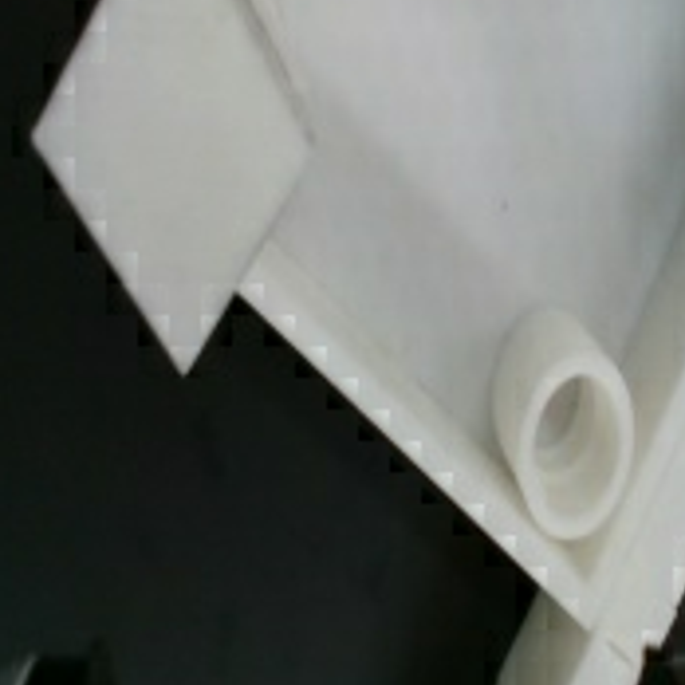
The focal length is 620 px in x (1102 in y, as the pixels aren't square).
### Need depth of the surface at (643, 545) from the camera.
Relative to the camera, the surface at (643, 545) sits at a depth of 0.189 m.

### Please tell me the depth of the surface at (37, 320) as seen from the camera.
Measured from the camera, the surface at (37, 320) is 0.190 m away.

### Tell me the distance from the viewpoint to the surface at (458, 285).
Looking through the camera, the surface at (458, 285) is about 0.197 m away.

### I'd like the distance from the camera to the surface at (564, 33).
The camera is separated from the surface at (564, 33) by 0.187 m.

